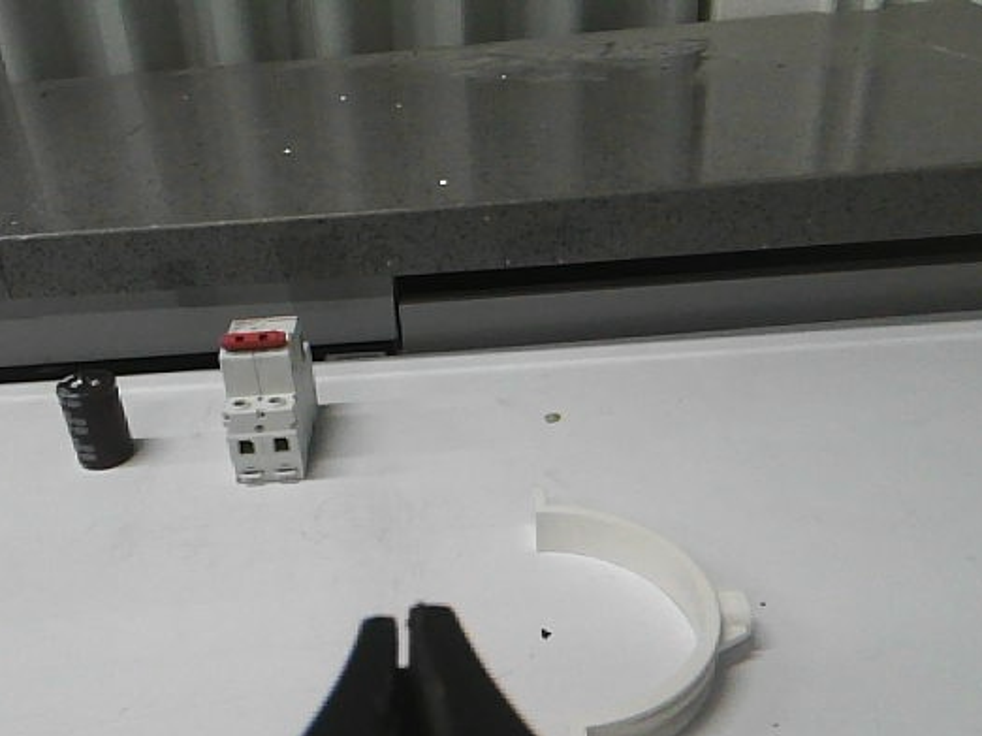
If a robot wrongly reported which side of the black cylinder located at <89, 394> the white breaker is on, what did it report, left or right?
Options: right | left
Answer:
left
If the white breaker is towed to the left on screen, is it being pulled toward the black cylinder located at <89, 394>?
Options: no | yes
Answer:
yes
